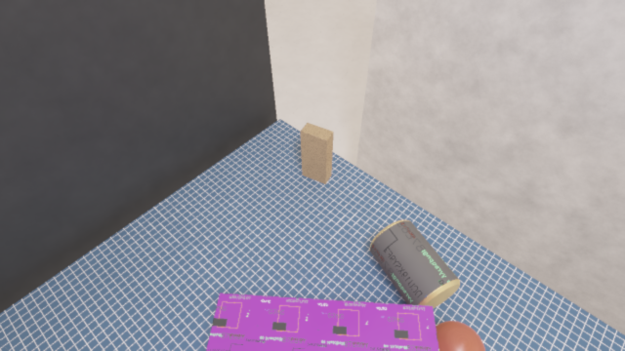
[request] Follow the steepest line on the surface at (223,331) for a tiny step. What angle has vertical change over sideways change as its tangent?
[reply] ~0 deg
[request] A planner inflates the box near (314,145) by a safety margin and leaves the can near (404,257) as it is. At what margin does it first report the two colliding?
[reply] ~0.153 m
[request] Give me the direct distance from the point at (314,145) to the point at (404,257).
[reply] ~0.223 m
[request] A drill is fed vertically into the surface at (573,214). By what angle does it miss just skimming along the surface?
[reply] ~0 deg
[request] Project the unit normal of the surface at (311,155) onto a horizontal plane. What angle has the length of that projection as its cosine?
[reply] ~0 deg
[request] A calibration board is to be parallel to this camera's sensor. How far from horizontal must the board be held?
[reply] ~40 deg
